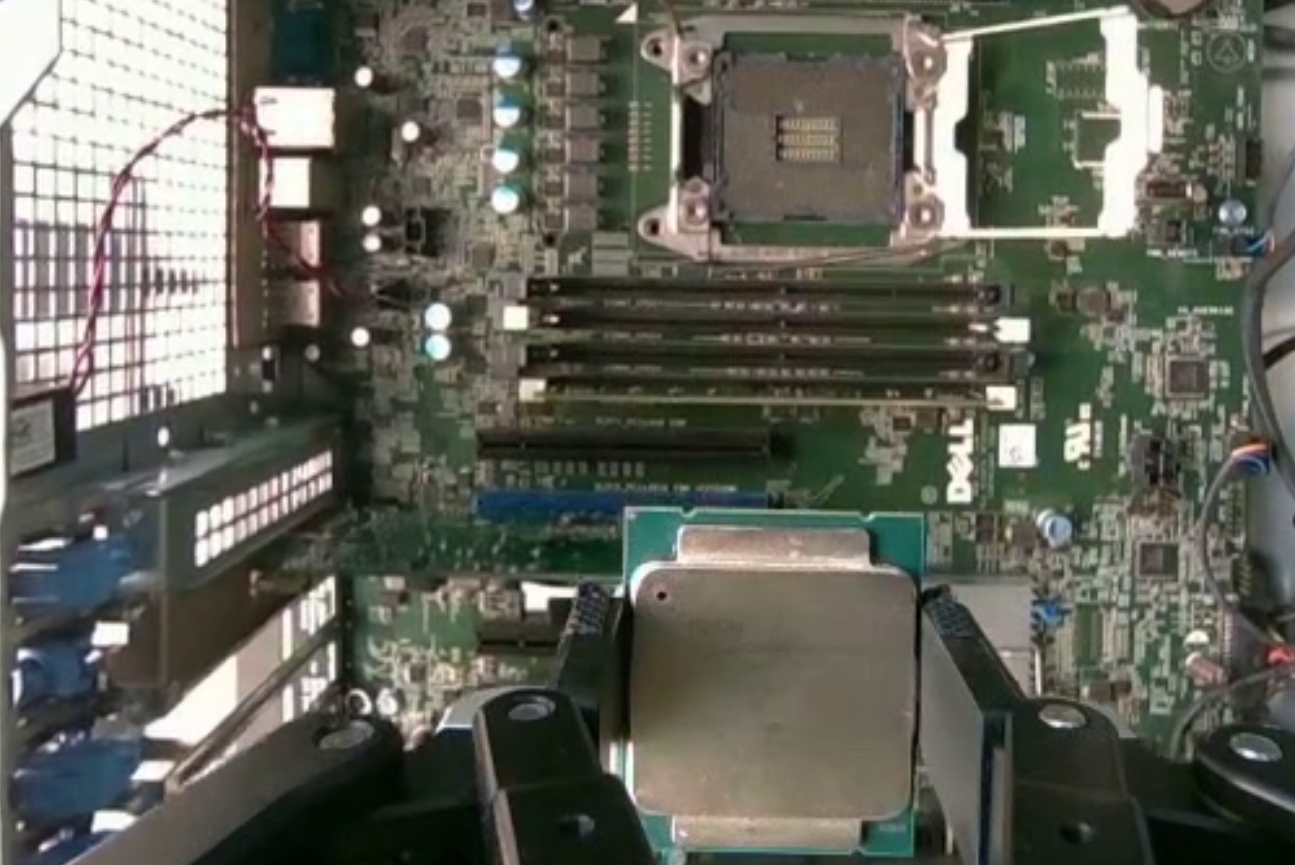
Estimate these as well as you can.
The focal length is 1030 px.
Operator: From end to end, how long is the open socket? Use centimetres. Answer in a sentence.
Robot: I'd guess 14.0 cm.
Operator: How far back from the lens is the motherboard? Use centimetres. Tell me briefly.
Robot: Looks like 32.5 cm.
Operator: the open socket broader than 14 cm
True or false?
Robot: False.
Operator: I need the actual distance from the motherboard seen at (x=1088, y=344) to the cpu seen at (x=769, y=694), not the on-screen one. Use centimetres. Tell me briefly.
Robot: Roughly 20.8 cm in a straight line.
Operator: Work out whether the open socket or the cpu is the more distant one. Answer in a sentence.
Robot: The open socket sits farther back.
